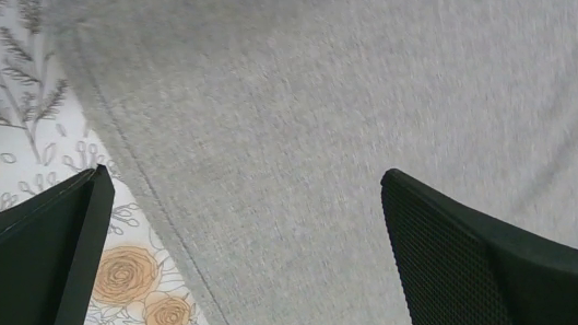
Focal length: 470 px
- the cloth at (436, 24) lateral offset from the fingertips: 4.1 inches to the right
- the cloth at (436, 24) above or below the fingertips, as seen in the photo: above
